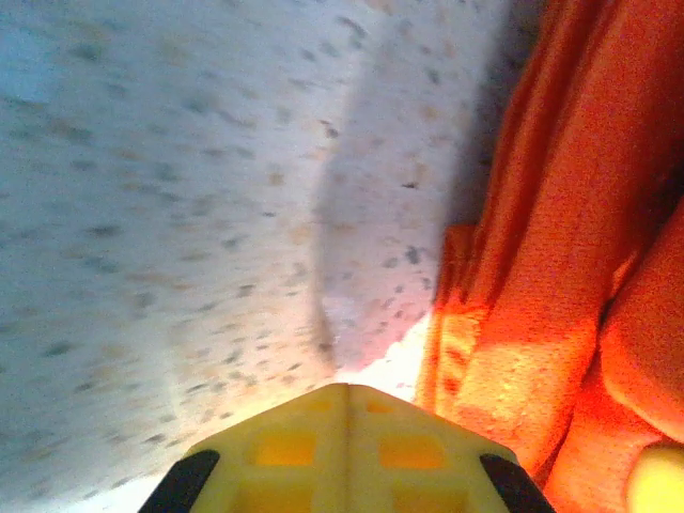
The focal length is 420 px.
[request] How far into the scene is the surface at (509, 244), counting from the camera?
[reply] 8.5 cm
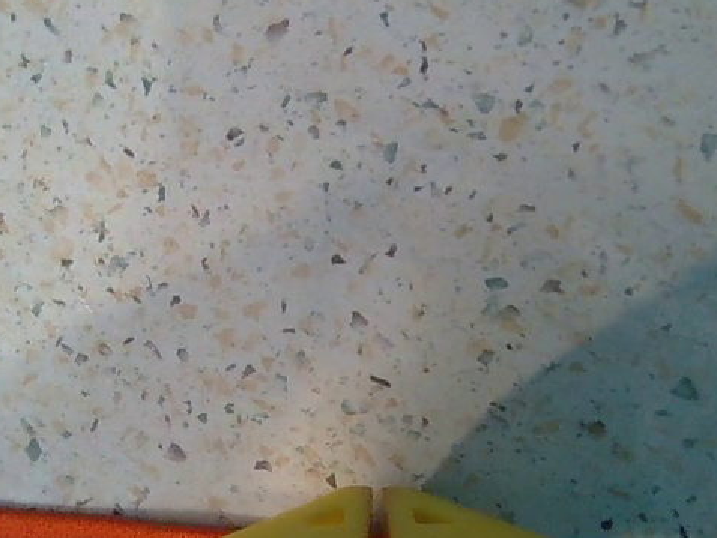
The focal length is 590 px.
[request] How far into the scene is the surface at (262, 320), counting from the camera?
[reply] 9.8 cm
